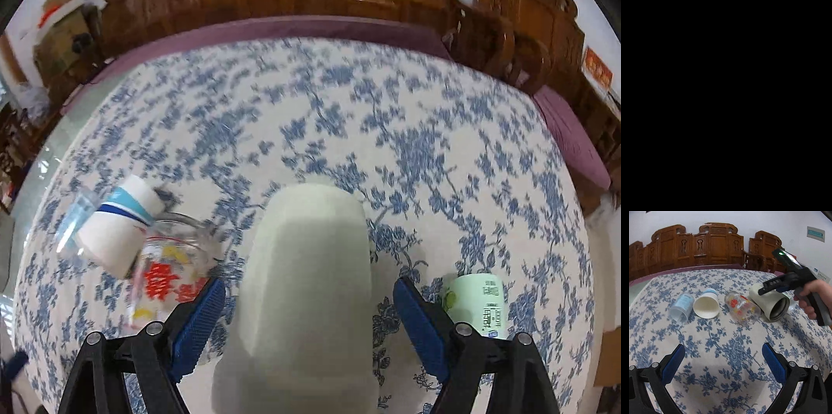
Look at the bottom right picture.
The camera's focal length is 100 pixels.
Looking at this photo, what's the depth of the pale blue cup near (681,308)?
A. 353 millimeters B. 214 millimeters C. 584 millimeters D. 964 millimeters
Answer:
B
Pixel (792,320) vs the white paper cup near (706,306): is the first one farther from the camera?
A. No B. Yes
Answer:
B
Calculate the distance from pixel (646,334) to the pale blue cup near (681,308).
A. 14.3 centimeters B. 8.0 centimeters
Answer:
A
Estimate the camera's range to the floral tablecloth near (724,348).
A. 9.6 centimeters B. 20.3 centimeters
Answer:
B
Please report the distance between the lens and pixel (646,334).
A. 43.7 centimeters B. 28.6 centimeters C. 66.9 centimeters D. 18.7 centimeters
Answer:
D
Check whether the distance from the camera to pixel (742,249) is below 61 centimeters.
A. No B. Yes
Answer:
A
